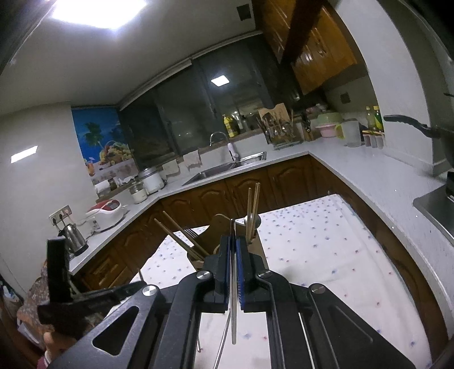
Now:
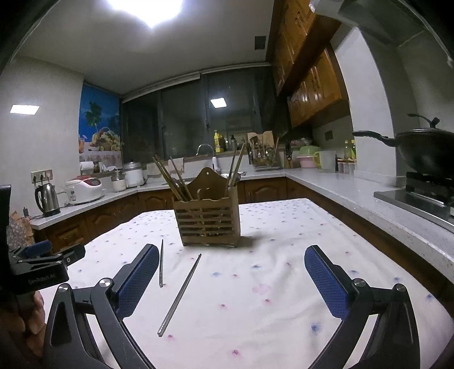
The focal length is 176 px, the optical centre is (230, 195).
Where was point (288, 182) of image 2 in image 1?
[313, 161]
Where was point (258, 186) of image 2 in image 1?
[281, 169]
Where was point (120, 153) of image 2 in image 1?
[132, 160]
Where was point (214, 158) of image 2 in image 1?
[230, 144]
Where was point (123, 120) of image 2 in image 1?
[126, 128]
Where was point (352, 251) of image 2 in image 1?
[383, 300]
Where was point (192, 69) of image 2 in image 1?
[181, 57]
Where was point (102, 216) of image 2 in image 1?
[130, 237]
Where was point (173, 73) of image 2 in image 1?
[162, 66]
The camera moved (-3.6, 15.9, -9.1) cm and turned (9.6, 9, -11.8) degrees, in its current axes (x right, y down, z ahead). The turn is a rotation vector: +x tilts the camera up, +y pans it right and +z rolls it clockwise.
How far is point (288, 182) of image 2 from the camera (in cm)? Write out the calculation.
Match in image 1: (313, 161)
Lens distortion: too large to triangulate
Estimated depth ≈ 132.5 cm
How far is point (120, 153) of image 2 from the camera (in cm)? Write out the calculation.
Match in image 1: (132, 160)
Lens distortion: too large to triangulate
Estimated depth ≈ 215.8 cm
